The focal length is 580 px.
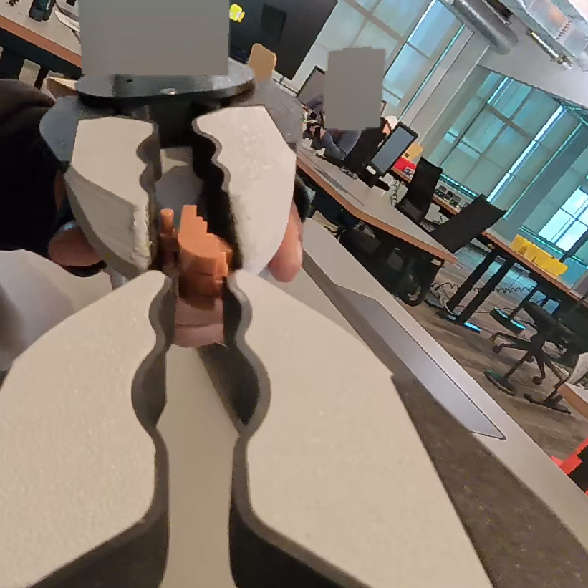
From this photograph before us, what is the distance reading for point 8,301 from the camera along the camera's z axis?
31.8 centimetres

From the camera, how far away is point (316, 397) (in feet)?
0.301

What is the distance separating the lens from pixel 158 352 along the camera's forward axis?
0.317 ft

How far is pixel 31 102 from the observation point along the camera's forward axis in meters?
0.298

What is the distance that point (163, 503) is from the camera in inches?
2.76

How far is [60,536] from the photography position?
2.51 inches
